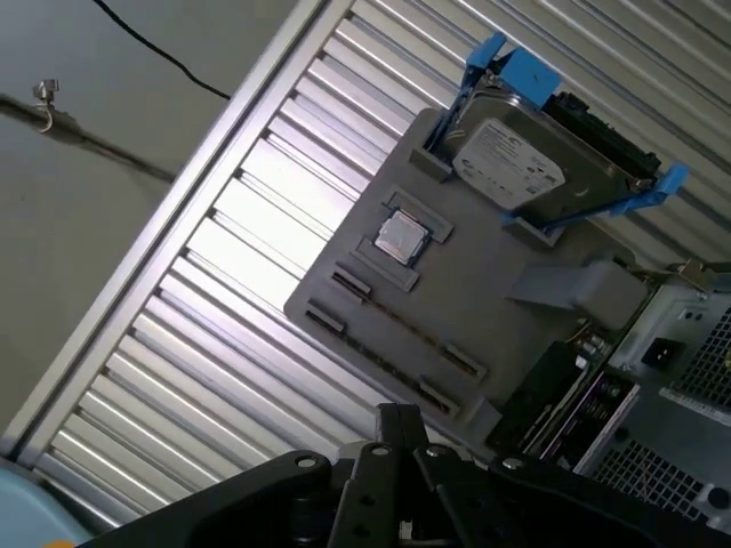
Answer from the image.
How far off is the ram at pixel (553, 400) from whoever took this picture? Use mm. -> ~296 millimeters
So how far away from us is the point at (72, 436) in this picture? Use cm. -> ~37 centimeters
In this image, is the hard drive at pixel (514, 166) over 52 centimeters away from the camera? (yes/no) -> no
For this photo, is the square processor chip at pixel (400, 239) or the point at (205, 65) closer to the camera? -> the square processor chip at pixel (400, 239)
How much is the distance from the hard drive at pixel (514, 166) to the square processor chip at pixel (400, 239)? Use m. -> ~0.11 meters
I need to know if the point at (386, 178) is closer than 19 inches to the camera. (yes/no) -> yes
